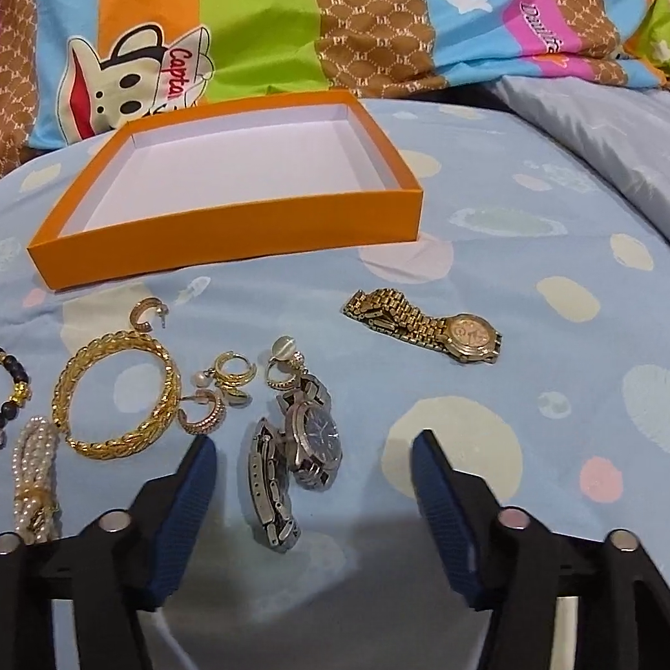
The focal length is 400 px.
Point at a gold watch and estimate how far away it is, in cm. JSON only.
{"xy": [466, 338], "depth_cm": 15.0}
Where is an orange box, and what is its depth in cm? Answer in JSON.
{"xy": [272, 175], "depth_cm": 25.6}
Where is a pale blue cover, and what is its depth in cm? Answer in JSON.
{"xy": [630, 411], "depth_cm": 12.4}
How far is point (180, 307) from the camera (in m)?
0.173
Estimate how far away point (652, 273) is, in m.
0.177
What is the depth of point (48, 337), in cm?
17.0
